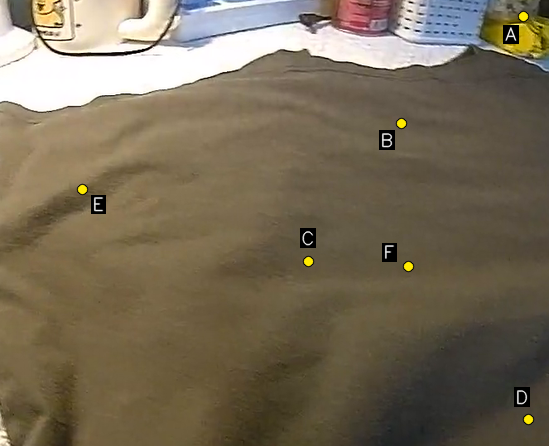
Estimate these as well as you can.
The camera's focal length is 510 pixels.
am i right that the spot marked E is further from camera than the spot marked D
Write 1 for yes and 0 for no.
1
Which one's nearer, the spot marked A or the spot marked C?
The spot marked C
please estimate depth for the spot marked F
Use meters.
Approx. 0.213 m
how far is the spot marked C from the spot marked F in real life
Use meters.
Approx. 0.046 m
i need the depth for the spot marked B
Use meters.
Approx. 0.312 m
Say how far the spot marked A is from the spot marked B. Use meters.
Approx. 0.306 m
